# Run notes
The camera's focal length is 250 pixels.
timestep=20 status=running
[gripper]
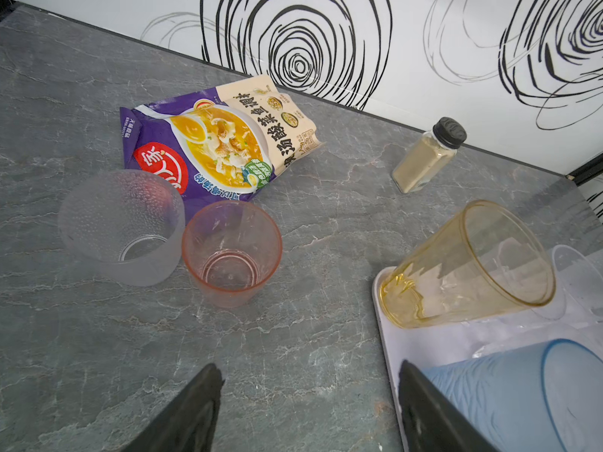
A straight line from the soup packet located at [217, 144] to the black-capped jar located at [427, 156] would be 11 in long.
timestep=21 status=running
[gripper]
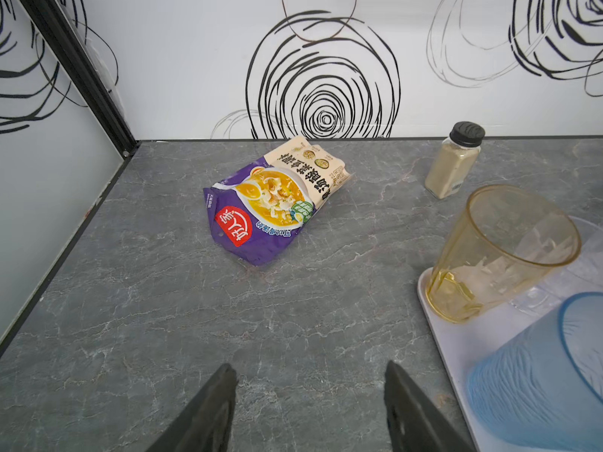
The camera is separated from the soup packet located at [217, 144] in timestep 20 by 12 in.
